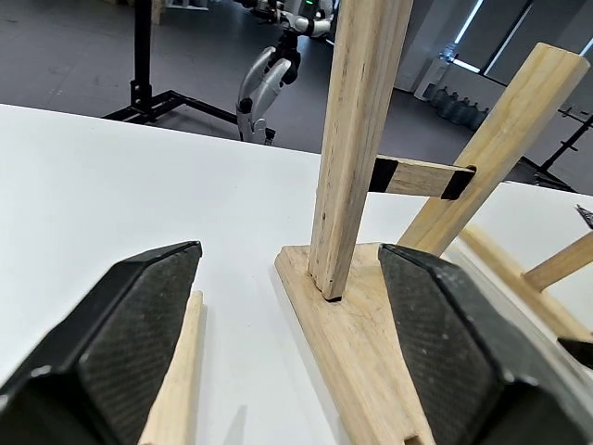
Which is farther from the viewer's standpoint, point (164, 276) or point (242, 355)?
point (242, 355)

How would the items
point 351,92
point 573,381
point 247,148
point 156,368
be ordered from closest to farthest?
point 156,368 → point 351,92 → point 573,381 → point 247,148

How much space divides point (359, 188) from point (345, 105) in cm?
4.9

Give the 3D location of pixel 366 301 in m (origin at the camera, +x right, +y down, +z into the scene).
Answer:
(0.062, 0.058, 0.252)

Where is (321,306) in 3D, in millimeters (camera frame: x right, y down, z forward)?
(19, 57, 230)

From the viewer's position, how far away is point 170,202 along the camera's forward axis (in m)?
0.301

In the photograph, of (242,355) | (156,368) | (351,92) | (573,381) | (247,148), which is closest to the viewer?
(156,368)

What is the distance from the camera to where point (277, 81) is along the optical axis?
58.93 inches

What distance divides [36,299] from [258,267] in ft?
0.535

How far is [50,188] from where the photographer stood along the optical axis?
262 mm

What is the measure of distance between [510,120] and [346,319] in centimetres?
20.2

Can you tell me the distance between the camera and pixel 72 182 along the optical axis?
0.278 m

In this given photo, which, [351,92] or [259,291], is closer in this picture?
[351,92]

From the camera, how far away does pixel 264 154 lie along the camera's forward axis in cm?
45.3

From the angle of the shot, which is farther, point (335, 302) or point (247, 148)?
point (247, 148)

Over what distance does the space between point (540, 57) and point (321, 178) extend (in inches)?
7.21

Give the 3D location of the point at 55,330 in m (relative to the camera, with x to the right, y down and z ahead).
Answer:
(-0.045, 0.017, 0.052)

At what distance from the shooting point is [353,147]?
15.9cm

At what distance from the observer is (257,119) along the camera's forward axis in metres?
1.596

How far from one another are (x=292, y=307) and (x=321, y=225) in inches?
3.48

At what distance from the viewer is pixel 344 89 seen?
0.507 ft

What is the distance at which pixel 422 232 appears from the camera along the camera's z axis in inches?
11.23

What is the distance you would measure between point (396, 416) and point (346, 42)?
0.223m
